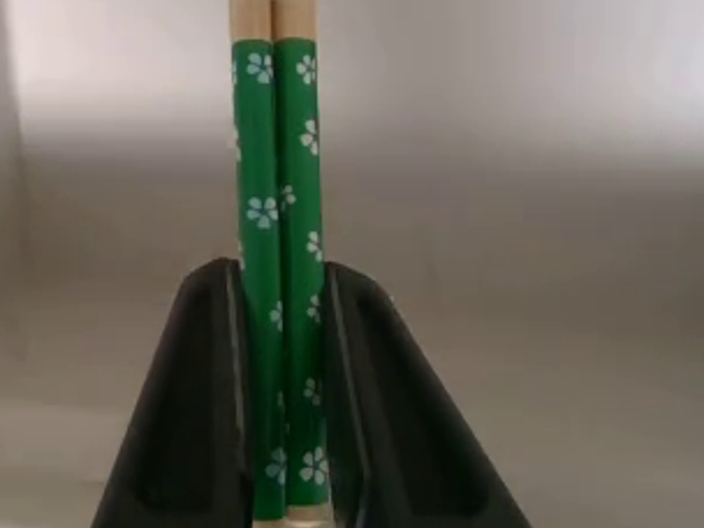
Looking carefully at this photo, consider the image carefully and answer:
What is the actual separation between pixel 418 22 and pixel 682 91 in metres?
0.102

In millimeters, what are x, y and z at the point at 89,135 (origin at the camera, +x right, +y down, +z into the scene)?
(-111, -55, 309)

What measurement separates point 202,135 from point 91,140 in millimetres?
48

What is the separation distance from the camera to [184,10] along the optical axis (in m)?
0.293

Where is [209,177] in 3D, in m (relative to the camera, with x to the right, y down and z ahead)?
(-0.062, -0.037, 0.319)

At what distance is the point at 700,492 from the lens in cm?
21.6

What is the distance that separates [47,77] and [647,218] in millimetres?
251

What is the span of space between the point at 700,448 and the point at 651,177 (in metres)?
0.122

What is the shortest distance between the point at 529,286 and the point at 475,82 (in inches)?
3.48

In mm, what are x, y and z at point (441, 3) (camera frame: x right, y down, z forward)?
(32, -98, 298)

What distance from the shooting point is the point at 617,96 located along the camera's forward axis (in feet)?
1.017

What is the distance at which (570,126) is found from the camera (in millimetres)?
315

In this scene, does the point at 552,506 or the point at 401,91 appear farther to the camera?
the point at 401,91

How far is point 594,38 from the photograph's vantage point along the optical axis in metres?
0.302

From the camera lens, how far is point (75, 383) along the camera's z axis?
0.789 ft

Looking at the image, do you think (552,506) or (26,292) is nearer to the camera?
(552,506)

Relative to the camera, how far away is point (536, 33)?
0.991ft

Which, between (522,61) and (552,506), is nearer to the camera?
(552,506)

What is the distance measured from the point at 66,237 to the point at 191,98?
0.083m

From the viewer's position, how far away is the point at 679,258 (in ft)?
1.083

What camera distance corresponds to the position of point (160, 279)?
33.1cm
